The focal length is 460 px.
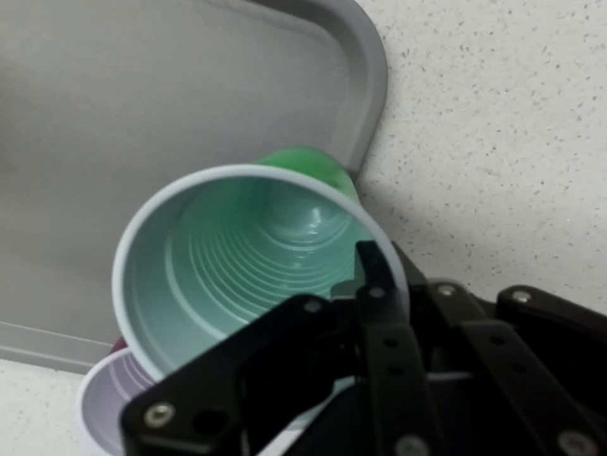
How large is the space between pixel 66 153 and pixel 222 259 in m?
0.164

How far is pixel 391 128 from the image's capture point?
0.305 metres

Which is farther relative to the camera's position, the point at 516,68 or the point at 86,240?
the point at 86,240

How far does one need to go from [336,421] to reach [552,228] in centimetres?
30.8

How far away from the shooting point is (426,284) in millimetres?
133

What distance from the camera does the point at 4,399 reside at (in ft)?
1.258

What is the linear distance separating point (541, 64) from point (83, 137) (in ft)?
0.965

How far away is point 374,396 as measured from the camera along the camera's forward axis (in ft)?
0.265

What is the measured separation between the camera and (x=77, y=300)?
0.346m

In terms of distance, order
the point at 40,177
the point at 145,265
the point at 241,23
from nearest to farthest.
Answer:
the point at 145,265 → the point at 241,23 → the point at 40,177

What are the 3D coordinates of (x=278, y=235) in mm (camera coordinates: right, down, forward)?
(-14, 4, 251)

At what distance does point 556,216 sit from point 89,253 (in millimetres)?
335

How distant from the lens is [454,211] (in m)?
0.329

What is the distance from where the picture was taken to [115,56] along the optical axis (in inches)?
10.99

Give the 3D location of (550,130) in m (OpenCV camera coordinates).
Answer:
(0.163, -0.065, 0.309)

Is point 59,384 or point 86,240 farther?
point 59,384

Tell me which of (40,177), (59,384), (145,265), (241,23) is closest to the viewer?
(145,265)

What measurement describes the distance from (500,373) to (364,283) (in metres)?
0.054

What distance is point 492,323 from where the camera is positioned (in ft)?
0.345

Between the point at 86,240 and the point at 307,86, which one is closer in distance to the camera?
the point at 307,86

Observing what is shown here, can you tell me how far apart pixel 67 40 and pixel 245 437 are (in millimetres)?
271

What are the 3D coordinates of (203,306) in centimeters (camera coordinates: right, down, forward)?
(-4.1, 3.2, 18.8)

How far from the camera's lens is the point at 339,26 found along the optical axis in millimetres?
278
